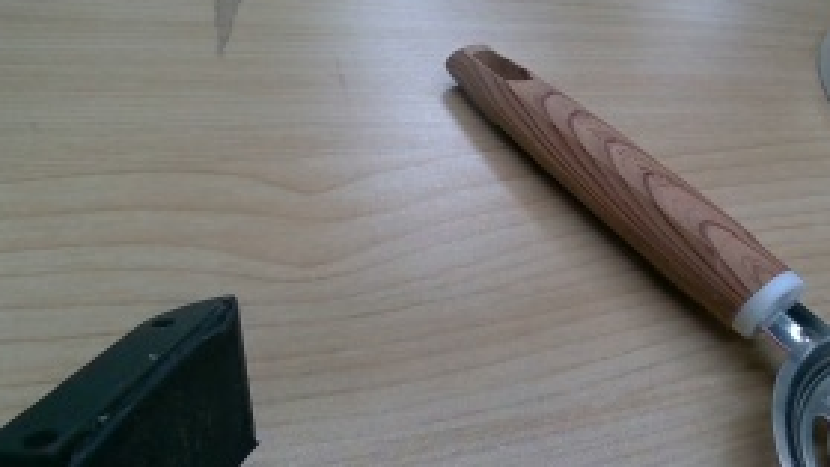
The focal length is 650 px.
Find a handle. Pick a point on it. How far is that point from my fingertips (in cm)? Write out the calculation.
Where the fingertips would meet: at (545, 323), depth ≈ 11.2 cm
Handle: at (691, 242), depth ≈ 14.6 cm
Forward = object depth - fingertip depth = 14.6 - 11.2 = 3.4 cm
Right of the fingertips ≈ 3.6 cm
Down from the fingertips ≈ -1.8 cm
Distance = sqrt(forward^2 + right^2 + down^2) = sqrt(3.4^2 + 3.6^2 + (-1.8)^2) = 5.3 cm
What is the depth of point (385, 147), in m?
0.180
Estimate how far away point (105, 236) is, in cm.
14.5
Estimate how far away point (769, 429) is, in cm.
13.8
